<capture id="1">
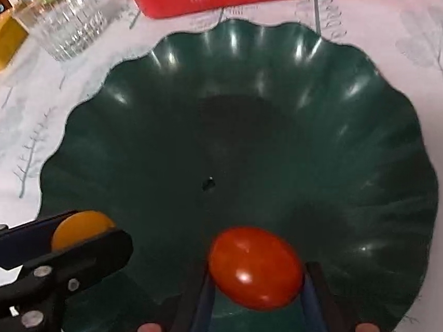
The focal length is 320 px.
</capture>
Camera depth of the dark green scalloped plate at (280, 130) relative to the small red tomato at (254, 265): farther.
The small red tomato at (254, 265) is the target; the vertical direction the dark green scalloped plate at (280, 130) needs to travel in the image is down.
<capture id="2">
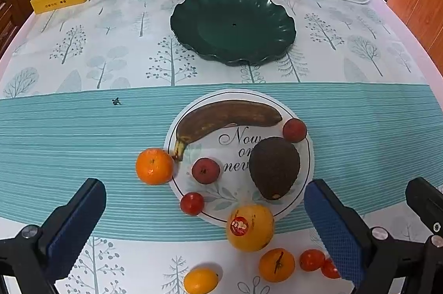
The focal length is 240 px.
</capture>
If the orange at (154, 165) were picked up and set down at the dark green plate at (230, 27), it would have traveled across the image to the right.
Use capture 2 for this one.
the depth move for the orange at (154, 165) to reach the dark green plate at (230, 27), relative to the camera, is farther
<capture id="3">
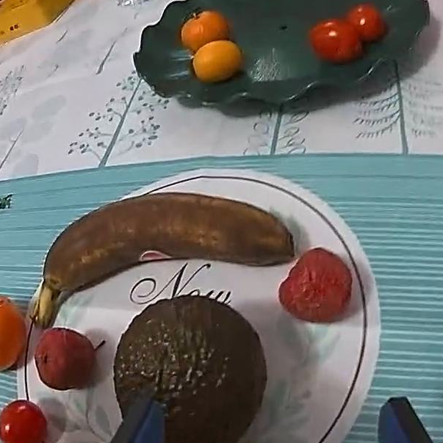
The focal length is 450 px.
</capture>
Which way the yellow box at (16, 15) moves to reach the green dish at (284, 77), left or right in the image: right.
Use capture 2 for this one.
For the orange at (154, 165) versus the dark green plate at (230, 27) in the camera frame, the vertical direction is down.
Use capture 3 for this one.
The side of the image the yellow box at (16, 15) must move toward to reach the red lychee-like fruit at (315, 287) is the right.
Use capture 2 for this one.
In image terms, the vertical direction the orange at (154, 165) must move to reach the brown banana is up.
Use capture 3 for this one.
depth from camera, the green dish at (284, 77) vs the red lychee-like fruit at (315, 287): farther
